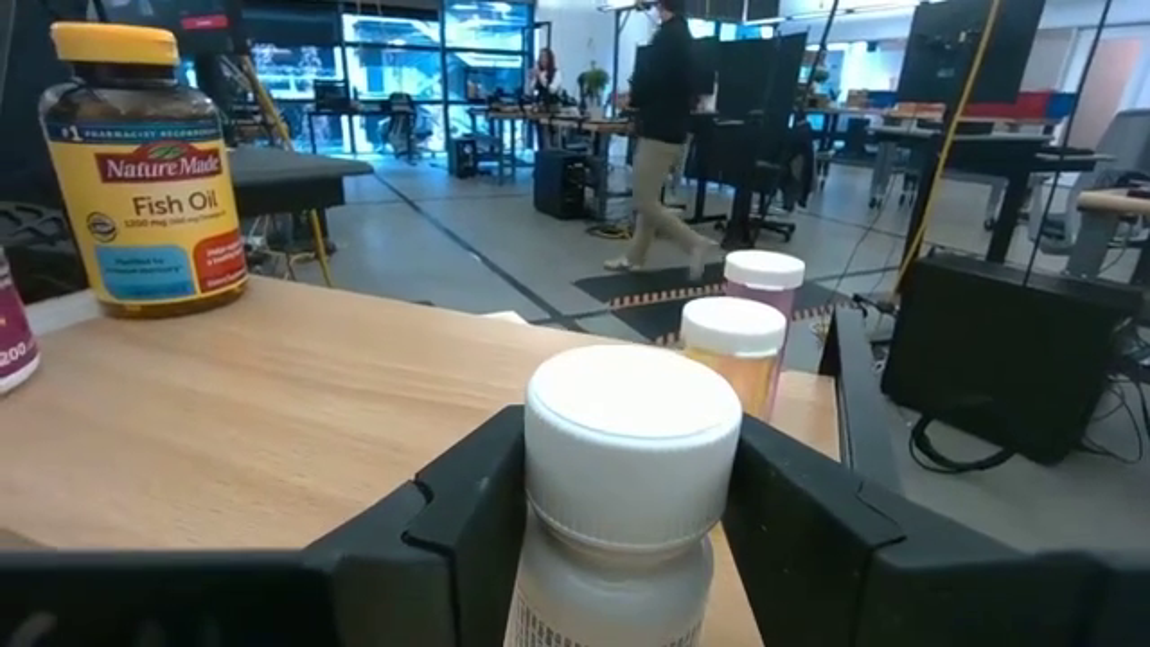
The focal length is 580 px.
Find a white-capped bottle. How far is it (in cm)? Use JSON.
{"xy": [619, 495], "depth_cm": 7.8}
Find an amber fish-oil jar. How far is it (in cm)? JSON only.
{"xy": [148, 171], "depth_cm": 27.0}
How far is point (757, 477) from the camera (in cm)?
8.4
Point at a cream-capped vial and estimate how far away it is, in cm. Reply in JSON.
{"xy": [735, 351], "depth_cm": 15.0}
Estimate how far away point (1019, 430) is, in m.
1.821
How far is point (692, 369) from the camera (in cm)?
9.4
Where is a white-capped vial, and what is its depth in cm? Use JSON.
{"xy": [764, 281], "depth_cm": 19.3}
